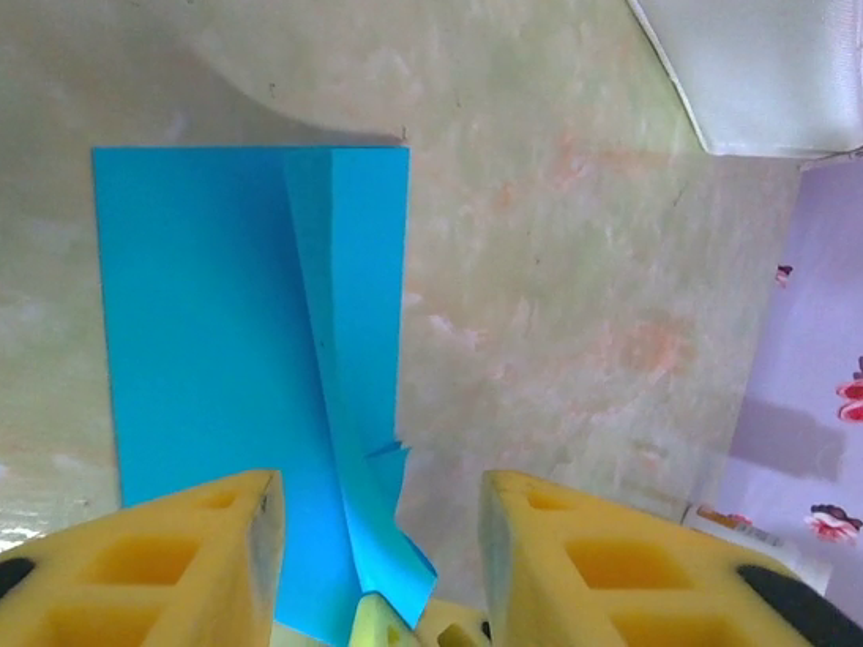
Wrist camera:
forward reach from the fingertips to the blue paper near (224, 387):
5.7 cm
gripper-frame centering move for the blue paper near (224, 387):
left by 4.1 cm / down by 3.4 cm
